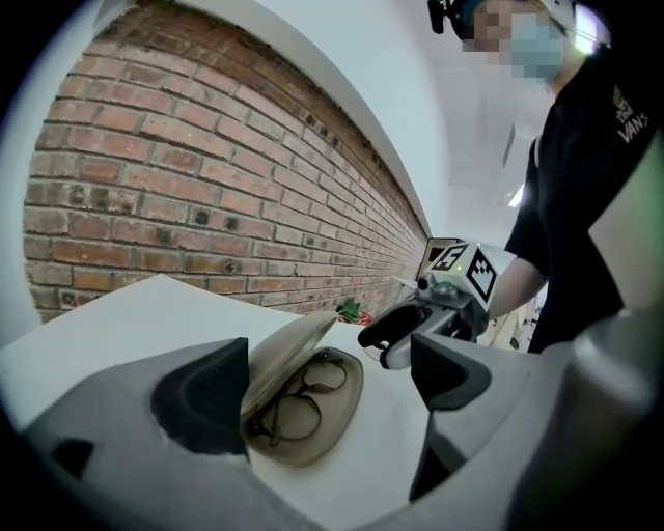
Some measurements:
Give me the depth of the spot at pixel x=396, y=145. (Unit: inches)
Somewhere near 24.0 in.
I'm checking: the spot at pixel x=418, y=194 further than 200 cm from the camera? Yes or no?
no
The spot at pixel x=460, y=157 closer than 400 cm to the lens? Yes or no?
yes
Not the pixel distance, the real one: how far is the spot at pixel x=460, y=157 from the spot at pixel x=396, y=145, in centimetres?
~306.3 cm
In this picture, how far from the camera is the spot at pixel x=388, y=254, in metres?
Estimated at 1.280 m.
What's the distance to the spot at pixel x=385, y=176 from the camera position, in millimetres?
That's 891 mm.
